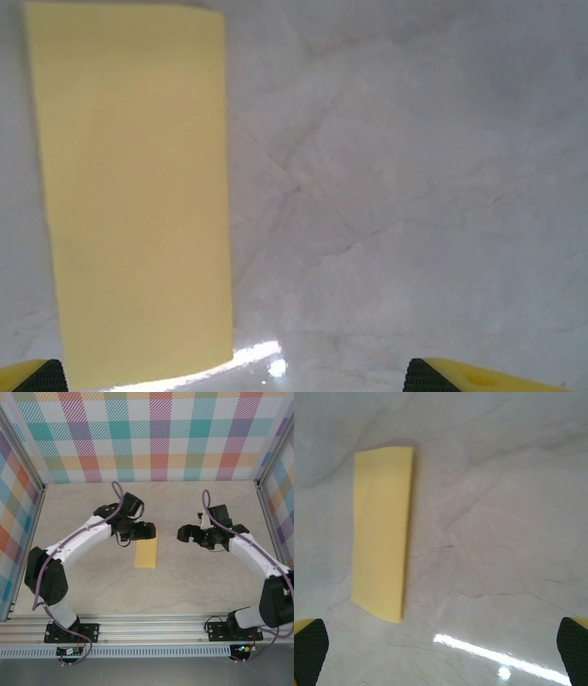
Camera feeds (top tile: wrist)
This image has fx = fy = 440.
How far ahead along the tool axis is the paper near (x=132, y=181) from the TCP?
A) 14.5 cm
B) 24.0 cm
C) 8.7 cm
A) 14.5 cm
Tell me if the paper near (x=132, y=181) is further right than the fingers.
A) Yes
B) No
B) No
